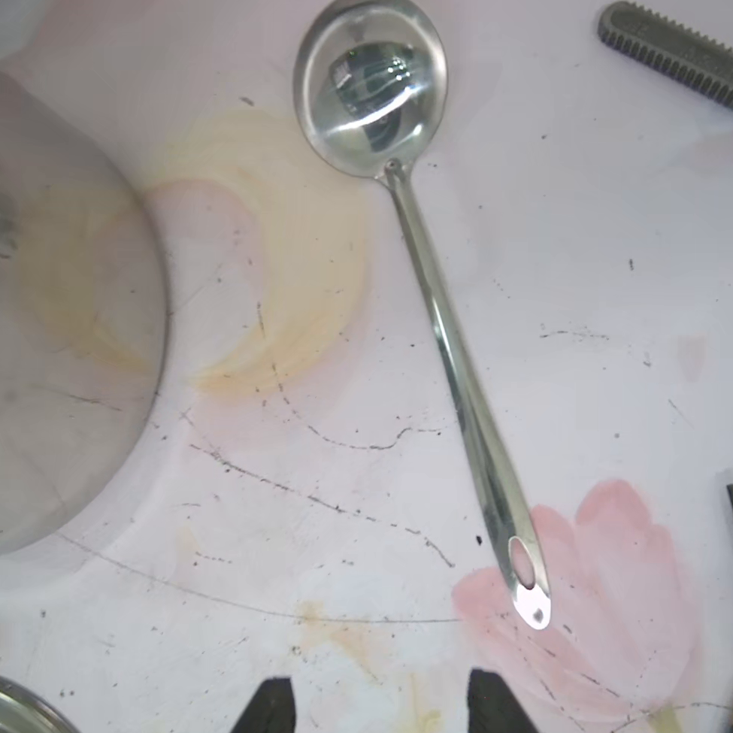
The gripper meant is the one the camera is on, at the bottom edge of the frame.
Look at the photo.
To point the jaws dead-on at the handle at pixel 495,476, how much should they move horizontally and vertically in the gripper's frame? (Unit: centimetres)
5.7cm to the right, 4.9cm down

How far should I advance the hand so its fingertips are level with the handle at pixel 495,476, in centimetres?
about 14.9cm

